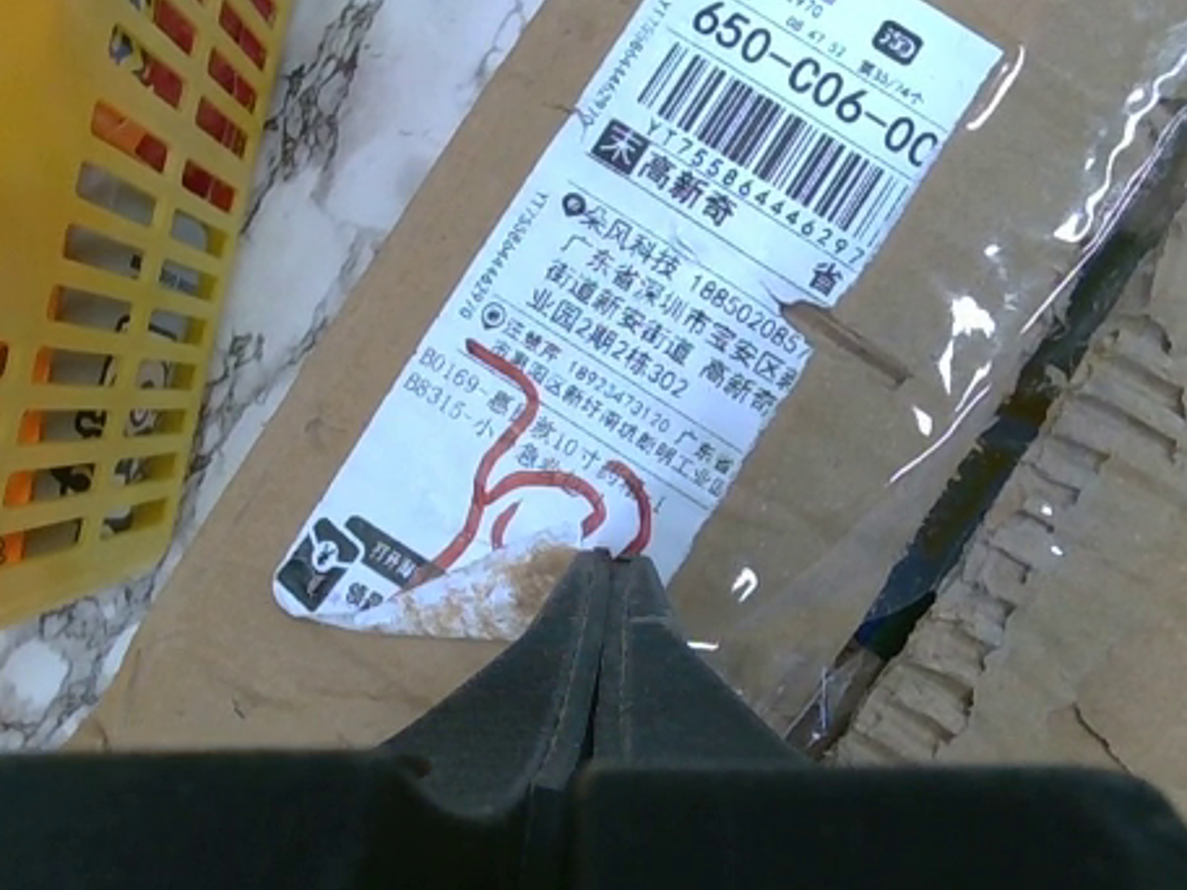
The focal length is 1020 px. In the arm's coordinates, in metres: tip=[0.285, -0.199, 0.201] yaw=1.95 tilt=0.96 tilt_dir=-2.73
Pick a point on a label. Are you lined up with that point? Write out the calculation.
Label: pixel (589, 391)
Where the gripper would land if it went straight down: (614, 578)
Gap right in the picture ≈ -0.003 m
Gap up in the picture ≈ 0.027 m
Picture right, in the arm's axes = (cos(yaw), sin(yaw)) = (cos(1.95), sin(1.95)) = (-0.370, 0.929)
Picture up, in the arm's axes = (-sin(yaw), cos(yaw)) = (-0.929, -0.370)
Move = gap right × picture right + gap up × picture up = -0.003 × (-0.370, 0.929) + 0.027 × (-0.929, -0.370) = (-0.024, -0.013) m
Goal = tip + move = (0.285, -0.199) + (-0.024, -0.013) = (0.261, -0.212) m
Distance to move = √((-0.024)² + (-0.013)²) = 0.027 m
Lined up (within 0.02 m)? 0.027 ≥ 0.02, so no
